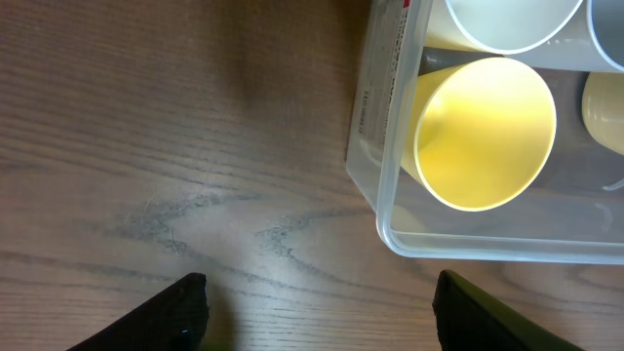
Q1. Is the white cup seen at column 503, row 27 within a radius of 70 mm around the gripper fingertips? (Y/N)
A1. N

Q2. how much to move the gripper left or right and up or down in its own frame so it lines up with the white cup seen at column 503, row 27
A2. right: 88 mm, up: 70 mm

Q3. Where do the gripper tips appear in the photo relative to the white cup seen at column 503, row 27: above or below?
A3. below

